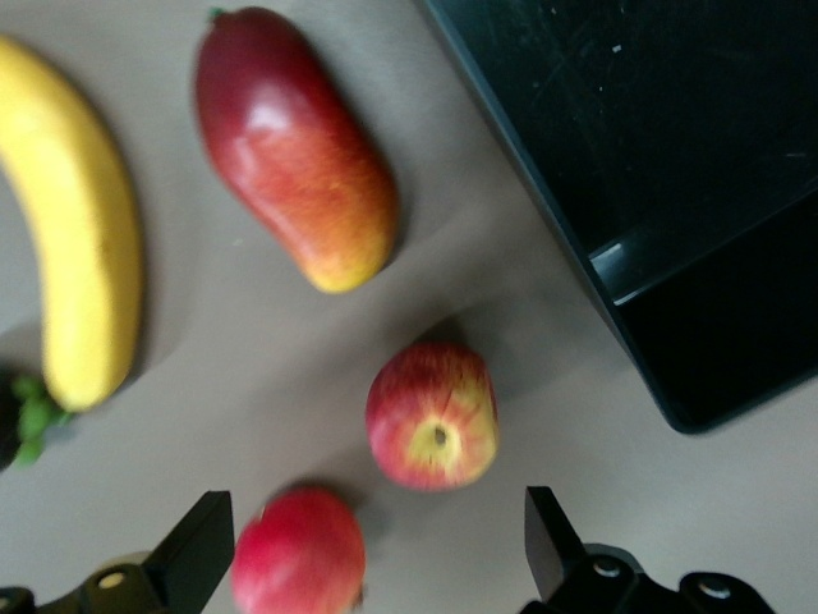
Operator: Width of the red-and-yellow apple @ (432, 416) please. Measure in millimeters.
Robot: 63 mm
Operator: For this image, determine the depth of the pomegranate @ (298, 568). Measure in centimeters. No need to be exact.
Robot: 27 cm
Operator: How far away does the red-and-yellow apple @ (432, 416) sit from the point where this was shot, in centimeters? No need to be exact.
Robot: 23 cm
